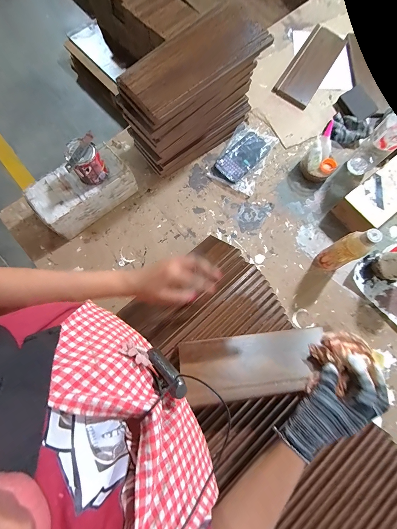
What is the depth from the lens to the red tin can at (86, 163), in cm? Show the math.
Edges: (92, 141), (92, 185)
True span across the view ≈ 9.5 cm
Span in pixels = 185 - 141 = 44 px
Focal length ≈ 240 px
Depth = focal length * true span / span in pixels = 240 * 9.5 / 44 = 51.8 cm
